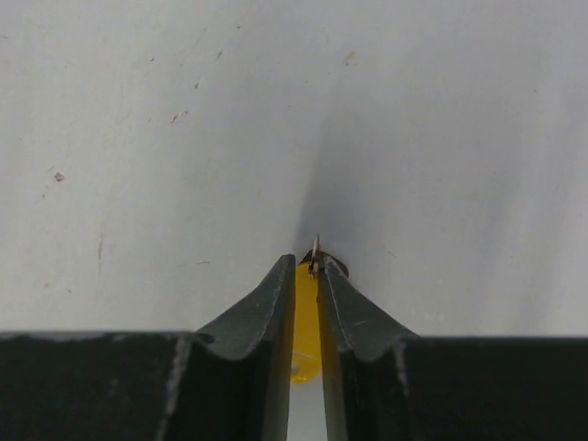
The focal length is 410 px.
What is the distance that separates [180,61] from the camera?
180 millimetres

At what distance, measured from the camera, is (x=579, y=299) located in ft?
0.51

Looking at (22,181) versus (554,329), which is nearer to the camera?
(554,329)

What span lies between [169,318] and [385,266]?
0.310 ft

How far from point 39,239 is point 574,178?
230mm

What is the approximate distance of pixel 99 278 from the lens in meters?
0.18

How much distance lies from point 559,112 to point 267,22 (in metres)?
0.13

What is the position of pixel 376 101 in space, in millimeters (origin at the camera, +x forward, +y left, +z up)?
(169, -35, 50)

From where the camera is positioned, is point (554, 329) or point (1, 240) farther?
point (1, 240)

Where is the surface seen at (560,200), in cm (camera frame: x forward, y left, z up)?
(15.9, -10.7, 0.8)

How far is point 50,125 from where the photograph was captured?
185 mm

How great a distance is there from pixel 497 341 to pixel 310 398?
14.8 centimetres

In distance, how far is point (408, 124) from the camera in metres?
0.17

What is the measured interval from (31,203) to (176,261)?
2.82 inches

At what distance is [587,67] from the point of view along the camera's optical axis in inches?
6.28

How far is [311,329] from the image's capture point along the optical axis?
16.4 cm

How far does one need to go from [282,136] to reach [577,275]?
132mm

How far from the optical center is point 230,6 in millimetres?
178

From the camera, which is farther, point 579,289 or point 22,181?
point 22,181

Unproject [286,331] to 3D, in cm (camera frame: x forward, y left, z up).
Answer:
(12.1, 0.2, -3.3)

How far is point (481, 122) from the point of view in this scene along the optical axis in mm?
164
